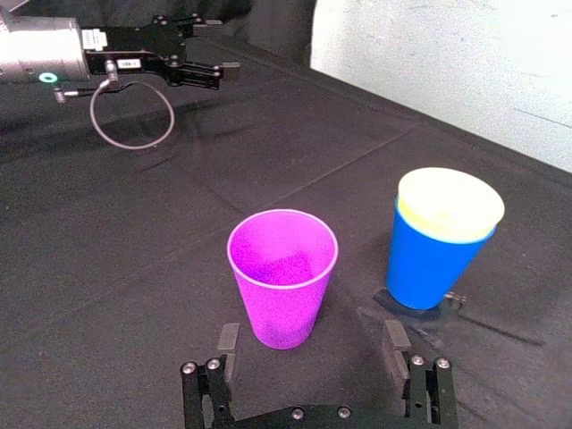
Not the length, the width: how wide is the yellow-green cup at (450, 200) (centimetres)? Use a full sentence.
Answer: In reality, the yellow-green cup at (450, 200) is 5.7 cm wide.
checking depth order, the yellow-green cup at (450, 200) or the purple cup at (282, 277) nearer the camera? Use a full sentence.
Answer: The nearer to the camera, of the yellow-green cup at (450, 200) and the purple cup at (282, 277), is the yellow-green cup.
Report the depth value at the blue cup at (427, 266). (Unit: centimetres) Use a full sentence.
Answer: The blue cup at (427, 266) lies at roughly 23.1 cm from the camera.
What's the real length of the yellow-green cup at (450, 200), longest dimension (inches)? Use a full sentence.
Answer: Measured along its longest side, the yellow-green cup at (450, 200) is about 4.0 in.
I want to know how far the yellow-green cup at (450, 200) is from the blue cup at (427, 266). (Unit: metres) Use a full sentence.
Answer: distance from the yellow-green cup at (450, 200) to the blue cup at (427, 266) is roughly 0.045 m
